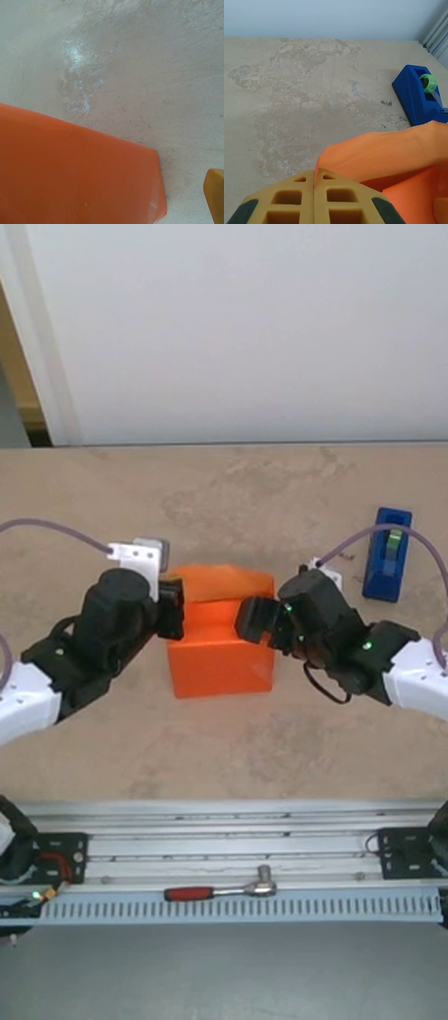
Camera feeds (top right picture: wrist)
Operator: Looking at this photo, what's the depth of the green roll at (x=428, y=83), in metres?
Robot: About 0.391 m from the camera.
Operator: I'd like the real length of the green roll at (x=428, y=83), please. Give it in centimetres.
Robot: It's 4.1 cm long.
